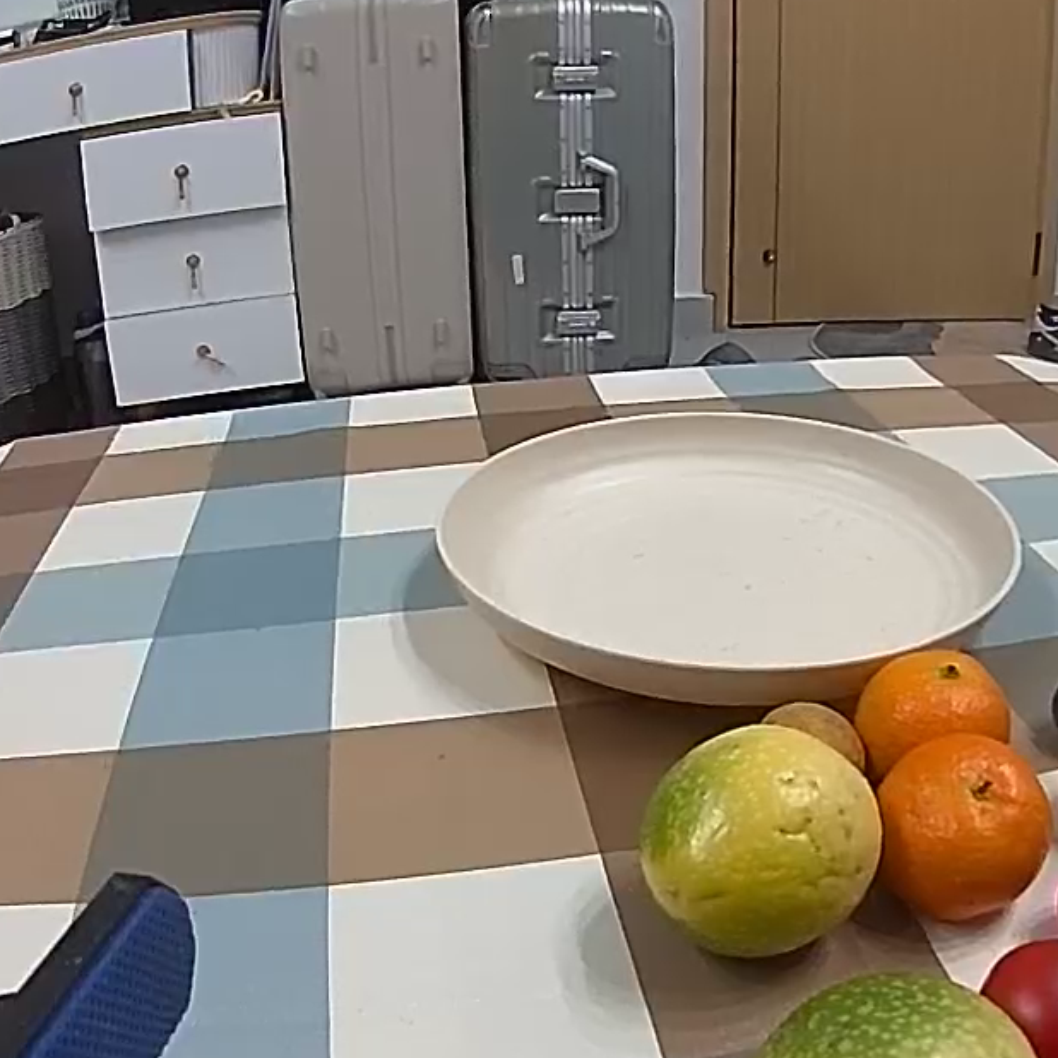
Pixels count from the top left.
To approach the red fruit @ x=1022, y=980 from the side facing the big yellow-green fruit @ x=757, y=841, do I come in from the left or right, in the camera view? -> left
Split the photo with one vertical cut so the red fruit @ x=1022, y=980 and the big yellow-green fruit @ x=757, y=841 land in different parts: is the red fruit @ x=1022, y=980 in the right or left part? -> right
